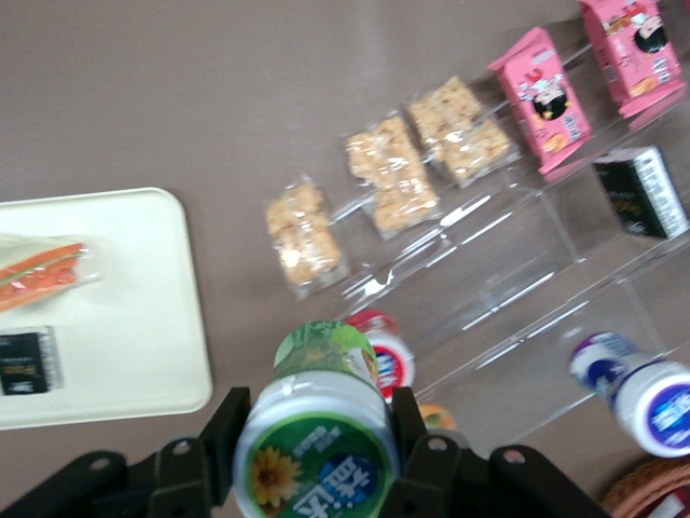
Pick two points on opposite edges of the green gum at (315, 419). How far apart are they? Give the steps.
Real size ≈ 4.4 cm
Edges: (247, 419), (389, 419)
Apparent size = 389 − 247 = 142 px
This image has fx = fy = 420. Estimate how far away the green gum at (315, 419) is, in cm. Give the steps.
Distance = focal length × real size / apparent size = 420 × 4.4 / 142 = 13.0 cm
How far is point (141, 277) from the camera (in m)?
0.475
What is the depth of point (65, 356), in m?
0.489
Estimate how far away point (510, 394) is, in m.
0.496
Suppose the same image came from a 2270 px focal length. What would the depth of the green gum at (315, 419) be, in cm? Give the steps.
Distance = focal length × real size / apparent size = 2270 × 4.4 / 142 = 70.3 cm
